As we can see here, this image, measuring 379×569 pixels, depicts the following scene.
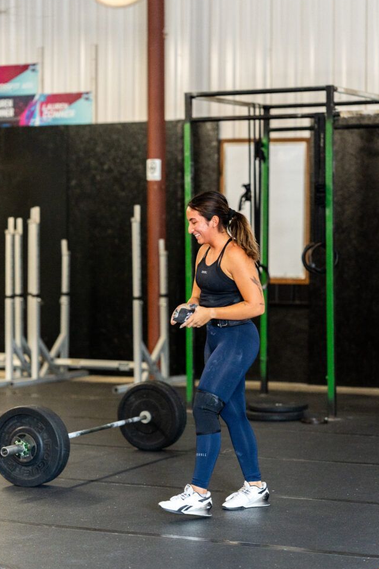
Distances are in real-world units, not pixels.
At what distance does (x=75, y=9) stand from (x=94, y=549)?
595cm

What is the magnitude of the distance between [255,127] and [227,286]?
10.4 ft

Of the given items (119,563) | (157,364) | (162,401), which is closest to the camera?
(119,563)

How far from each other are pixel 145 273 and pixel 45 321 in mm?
1069

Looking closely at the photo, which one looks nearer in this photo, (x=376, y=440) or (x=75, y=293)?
(x=376, y=440)

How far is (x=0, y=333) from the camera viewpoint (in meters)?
8.70

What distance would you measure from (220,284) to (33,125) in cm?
502

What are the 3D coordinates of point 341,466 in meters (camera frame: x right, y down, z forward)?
(0.80, 0.95, 5.00)

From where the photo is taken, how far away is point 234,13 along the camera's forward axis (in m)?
7.88

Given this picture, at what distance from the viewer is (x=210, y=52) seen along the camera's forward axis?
7982 mm

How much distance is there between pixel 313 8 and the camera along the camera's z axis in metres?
7.61

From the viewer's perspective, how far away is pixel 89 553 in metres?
3.51

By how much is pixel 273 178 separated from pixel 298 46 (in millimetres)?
1076

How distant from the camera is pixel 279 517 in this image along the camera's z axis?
3990 millimetres

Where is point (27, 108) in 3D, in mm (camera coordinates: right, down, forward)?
(-1463, -1592, 8580)

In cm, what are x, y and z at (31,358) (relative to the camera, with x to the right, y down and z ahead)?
(-134, 62, 803)

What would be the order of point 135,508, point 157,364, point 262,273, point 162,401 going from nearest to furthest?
1. point 135,508
2. point 162,401
3. point 262,273
4. point 157,364

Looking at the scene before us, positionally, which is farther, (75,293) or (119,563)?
(75,293)

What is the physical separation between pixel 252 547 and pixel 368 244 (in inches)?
171

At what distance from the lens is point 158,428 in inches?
207

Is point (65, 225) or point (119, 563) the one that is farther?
point (65, 225)

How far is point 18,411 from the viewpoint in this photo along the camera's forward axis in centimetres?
450

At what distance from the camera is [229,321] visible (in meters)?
3.98
